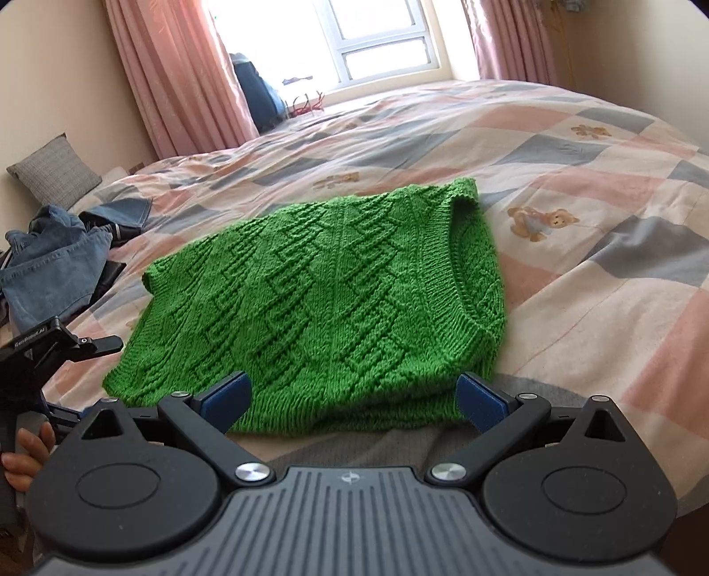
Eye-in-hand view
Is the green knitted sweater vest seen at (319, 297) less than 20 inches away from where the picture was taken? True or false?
true
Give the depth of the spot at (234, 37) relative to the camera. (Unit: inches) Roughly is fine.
76 inches
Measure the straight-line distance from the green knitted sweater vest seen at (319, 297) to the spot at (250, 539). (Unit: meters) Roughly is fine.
0.22 meters
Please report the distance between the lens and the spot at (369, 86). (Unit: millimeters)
2316 millimeters
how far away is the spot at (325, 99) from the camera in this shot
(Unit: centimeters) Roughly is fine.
232 centimeters
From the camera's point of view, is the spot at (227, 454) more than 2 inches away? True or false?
true
